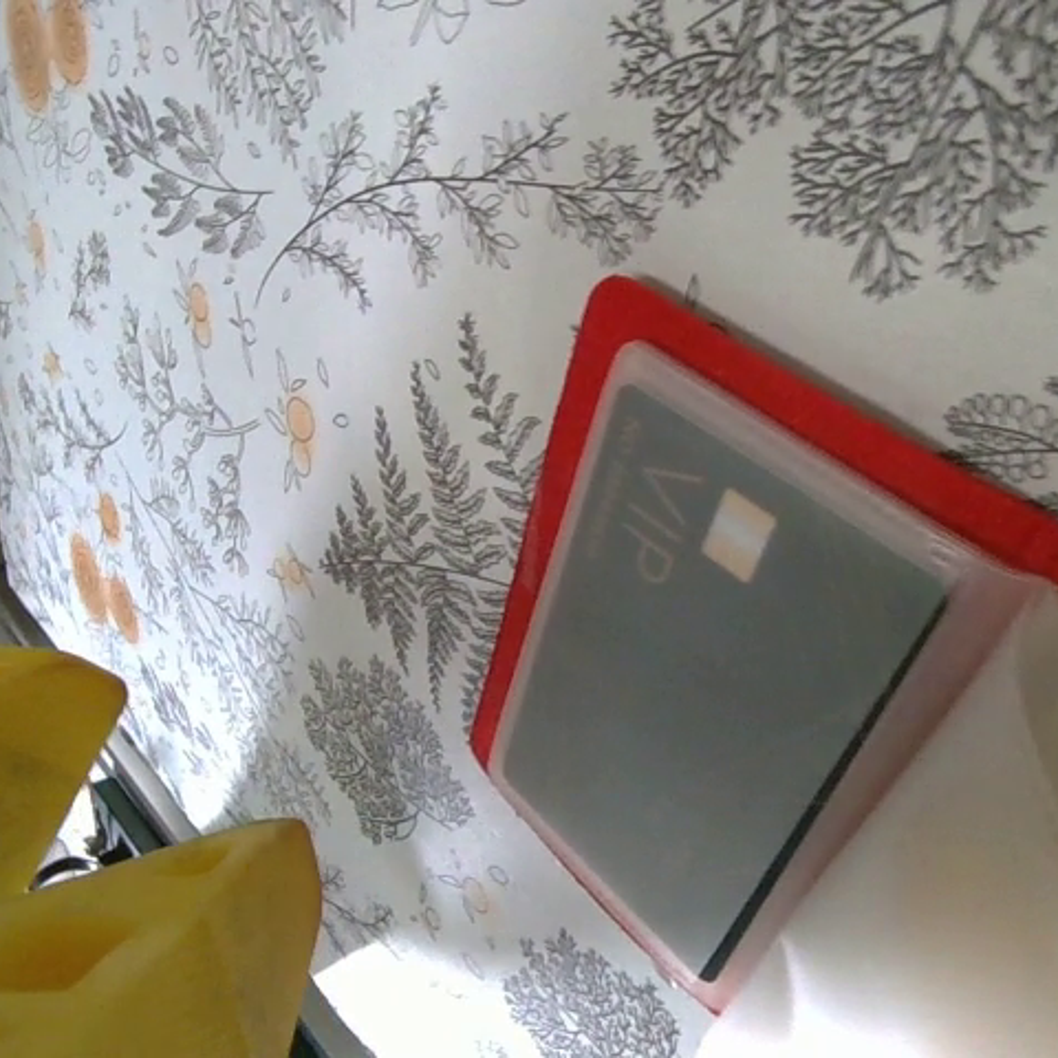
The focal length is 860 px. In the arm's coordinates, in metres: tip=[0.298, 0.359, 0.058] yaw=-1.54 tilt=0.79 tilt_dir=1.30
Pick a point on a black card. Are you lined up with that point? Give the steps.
Black card: pixel (730, 633)
Spot straight below the gripper: (795, 744)
Error right in the picture ≈ -0.011 m
Error up in the picture ≈ 0.013 m
Picture right, in the arm's axes = (cos(yaw), sin(yaw)) = (cos(-1.54), sin(-1.54)) = (0.031, -1.000)
Picture up, in the arm's axes = (-sin(yaw), cos(yaw)) = (1.000, 0.031)
Move = error right × picture right + error up × picture up = -0.011 × (0.031, -1.000) + 0.013 × (1.000, 0.031) = (0.013, 0.011) m
Target = tip + move = (0.298, 0.359) + (0.013, 0.011) = (0.311, 0.370) m
Distance to move = √(0.013² + 0.011²) = 0.017 m
Lined up (within 0.02 m)? 0.017 < 0.02, so yes
